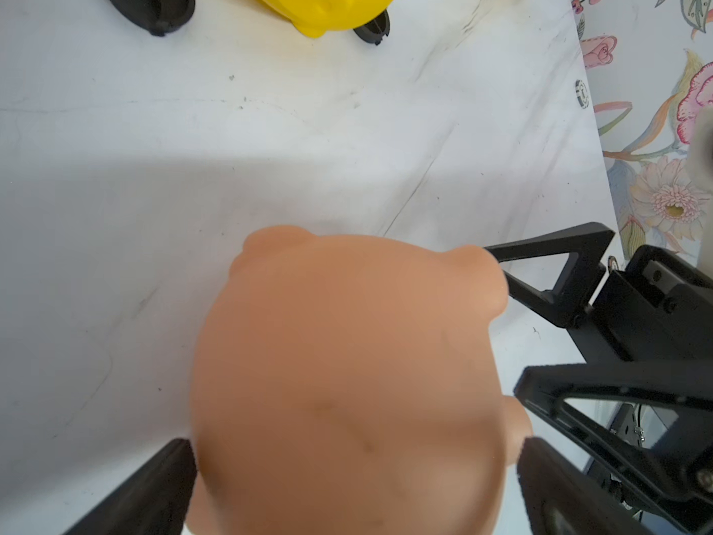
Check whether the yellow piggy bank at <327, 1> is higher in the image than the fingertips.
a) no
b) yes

b

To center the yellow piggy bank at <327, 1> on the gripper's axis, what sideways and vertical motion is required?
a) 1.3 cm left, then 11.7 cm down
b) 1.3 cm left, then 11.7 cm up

b

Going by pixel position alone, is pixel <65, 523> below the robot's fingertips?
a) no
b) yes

b

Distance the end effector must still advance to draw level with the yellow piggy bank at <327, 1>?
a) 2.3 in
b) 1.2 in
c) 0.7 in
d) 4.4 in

d

